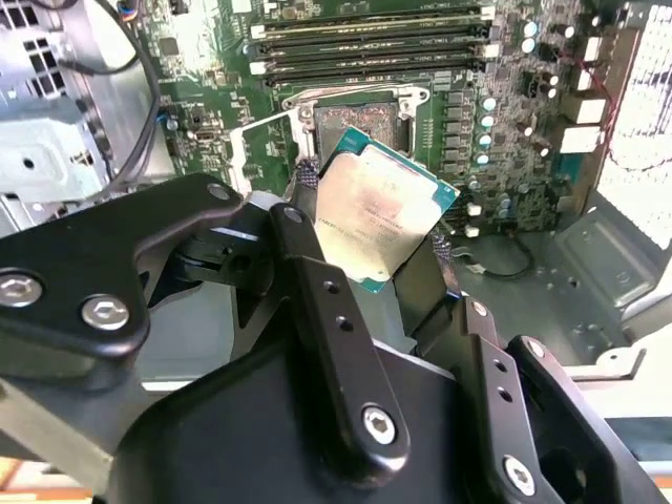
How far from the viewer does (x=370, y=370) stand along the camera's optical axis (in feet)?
0.231

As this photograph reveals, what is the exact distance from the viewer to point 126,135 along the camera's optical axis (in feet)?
1.063

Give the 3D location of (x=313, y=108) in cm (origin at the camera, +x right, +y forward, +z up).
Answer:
(-1.4, 28.9, 9.8)

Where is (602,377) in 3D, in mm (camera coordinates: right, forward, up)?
(148, 227, -70)

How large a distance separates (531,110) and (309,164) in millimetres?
222

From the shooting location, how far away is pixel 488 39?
256 mm

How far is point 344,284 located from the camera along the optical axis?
3.52 inches

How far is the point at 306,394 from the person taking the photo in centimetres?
6.8

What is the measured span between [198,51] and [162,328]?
0.627 ft

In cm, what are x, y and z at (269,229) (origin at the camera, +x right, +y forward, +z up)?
(-1.7, 10.8, 0.5)

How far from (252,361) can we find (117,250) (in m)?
0.031

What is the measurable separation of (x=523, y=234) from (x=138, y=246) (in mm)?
332

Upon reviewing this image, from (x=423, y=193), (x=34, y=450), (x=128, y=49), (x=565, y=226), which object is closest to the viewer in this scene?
(x=34, y=450)

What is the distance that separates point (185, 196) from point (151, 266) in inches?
0.75

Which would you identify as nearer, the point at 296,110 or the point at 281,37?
the point at 281,37

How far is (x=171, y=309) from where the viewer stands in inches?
12.21

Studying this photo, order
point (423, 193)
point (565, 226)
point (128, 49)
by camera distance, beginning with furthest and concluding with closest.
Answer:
point (565, 226), point (128, 49), point (423, 193)

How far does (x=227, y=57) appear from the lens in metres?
0.278

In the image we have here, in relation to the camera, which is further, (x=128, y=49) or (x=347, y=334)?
(x=128, y=49)

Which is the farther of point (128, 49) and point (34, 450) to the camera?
point (128, 49)

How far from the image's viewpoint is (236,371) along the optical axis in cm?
6.7

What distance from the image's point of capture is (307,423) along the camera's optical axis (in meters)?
0.064

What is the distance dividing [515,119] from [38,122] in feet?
0.980
